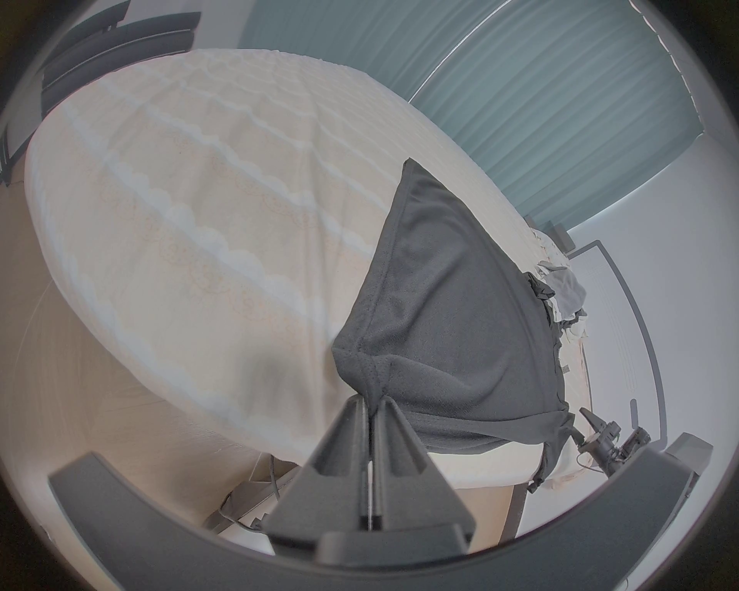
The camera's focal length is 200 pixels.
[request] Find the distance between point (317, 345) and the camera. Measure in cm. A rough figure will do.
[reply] Along the camera's viewing axis, point (317, 345) is 12 centimetres out.
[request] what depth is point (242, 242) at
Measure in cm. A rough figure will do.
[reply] Seen from the camera, point (242, 242) lies at a depth of 12 centimetres.
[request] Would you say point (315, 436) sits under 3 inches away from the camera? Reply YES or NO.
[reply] NO
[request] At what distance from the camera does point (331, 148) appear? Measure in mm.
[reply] Point (331, 148) appears at a camera distance of 213 millimetres.
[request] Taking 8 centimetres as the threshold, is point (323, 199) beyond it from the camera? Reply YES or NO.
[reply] YES
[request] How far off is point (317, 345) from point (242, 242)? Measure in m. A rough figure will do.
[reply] Taking depth into account, point (242, 242) and point (317, 345) are 0.08 metres apart.
